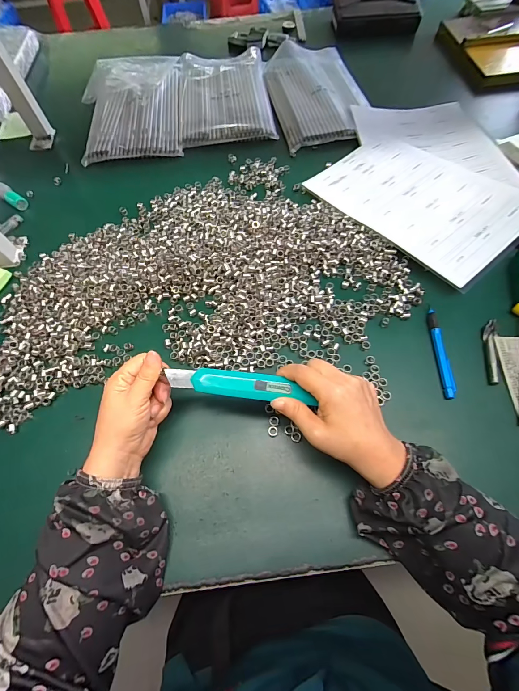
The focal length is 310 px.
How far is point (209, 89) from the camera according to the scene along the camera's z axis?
0.665 meters

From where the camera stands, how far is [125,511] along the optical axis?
0.274m

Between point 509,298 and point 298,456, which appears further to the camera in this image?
point 509,298

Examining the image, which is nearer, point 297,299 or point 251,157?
point 297,299

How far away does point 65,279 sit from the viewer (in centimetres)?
44.1

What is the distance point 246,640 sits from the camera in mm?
356

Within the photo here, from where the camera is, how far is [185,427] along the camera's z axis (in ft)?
1.182

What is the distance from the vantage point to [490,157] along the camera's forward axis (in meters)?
0.524

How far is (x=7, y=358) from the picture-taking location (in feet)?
1.306

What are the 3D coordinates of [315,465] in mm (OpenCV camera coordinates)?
(61, 130, 337)

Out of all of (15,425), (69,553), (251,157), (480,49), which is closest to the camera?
(69,553)

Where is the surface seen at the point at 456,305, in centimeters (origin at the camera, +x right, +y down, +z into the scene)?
(25.9, -5.2, 41.2)

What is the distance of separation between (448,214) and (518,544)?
42.7 centimetres

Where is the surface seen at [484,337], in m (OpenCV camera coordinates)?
(0.286, -0.010, 0.396)

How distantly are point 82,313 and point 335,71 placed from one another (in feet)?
2.422

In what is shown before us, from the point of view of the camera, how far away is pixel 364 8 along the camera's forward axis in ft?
2.525

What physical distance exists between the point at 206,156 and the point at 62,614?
26.21 inches

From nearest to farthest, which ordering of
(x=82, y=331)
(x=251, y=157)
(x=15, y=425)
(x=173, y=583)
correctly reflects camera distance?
(x=173, y=583)
(x=15, y=425)
(x=82, y=331)
(x=251, y=157)

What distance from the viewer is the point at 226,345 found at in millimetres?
395

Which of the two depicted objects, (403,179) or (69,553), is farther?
(403,179)

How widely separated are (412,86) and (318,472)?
1.201 m

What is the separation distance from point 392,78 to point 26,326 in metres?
1.266

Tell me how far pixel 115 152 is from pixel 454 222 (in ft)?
1.974
